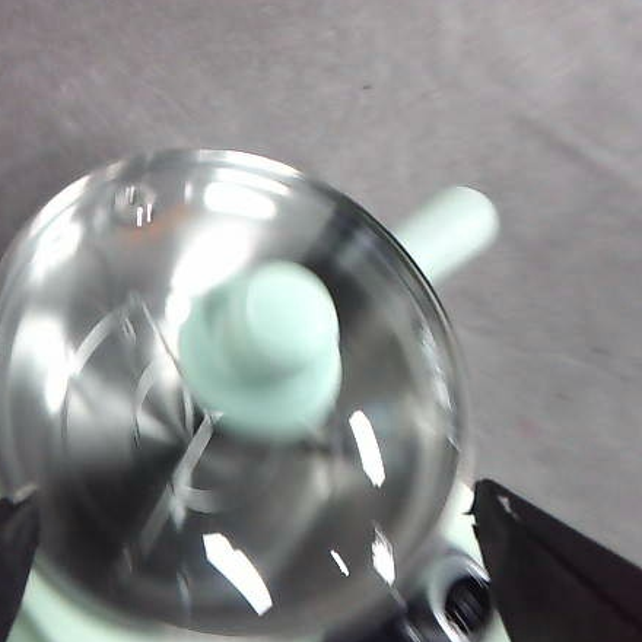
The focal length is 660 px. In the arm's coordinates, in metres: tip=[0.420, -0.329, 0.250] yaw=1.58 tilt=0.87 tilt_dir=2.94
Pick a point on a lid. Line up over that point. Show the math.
Lid: pixel (219, 369)
Where the gripper would land: (198, 571)
Error right in the image ≈ -0.003 m
Error up in the image ≈ 0.046 m
Image right, in the arm's axes = (cos(yaw), sin(yaw)) = (cos(1.58), sin(1.58)) = (-0.009, 1.000)
Image up, in the arm's axes = (-sin(yaw), cos(yaw)) = (-1.000, -0.009)
Move = error right × image right + error up × image up = -0.003 × (-0.009, 1.000) + 0.046 × (-1.000, -0.009) = (-0.046, -0.003) m
Goal = tip + move = (0.420, -0.329) + (-0.046, -0.003) = (0.374, -0.332) m
Length of the move = √((-0.046)² + (-0.003)²) = 0.046 m
Lined up before moving (within 0.02 m)? 0.046 ≥ 0.02, so no
